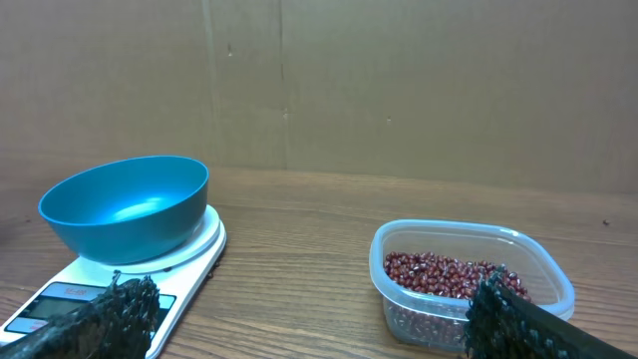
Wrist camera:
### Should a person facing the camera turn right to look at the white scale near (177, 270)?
Yes

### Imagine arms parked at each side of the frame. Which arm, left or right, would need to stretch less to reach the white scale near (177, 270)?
Left

